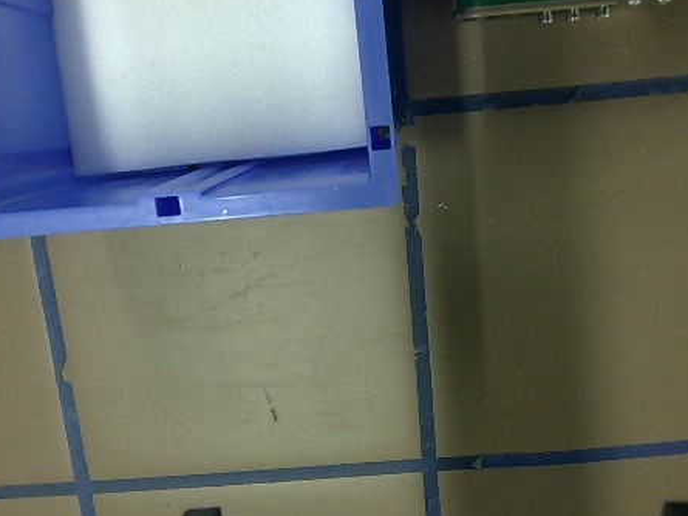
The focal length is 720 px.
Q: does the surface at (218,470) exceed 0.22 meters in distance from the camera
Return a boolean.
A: True
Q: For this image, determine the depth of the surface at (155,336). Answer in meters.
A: 0.480 meters
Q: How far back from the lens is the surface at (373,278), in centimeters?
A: 45.9 centimeters
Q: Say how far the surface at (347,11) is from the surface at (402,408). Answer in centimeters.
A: 25.3 centimeters
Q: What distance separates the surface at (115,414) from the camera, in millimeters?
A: 495 millimeters
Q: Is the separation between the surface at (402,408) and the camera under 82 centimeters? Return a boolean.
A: True
